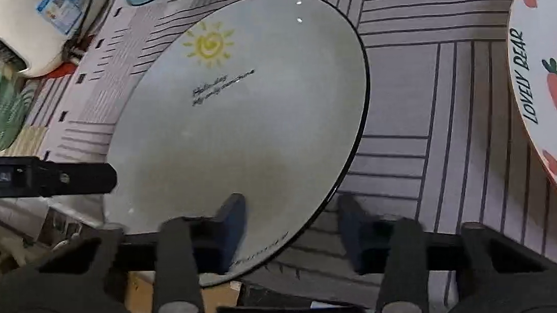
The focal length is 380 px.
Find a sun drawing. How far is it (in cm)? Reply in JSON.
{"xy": [211, 43], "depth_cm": 25.6}
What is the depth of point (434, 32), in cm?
21.4
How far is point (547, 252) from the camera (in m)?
0.127
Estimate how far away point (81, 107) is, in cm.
41.3
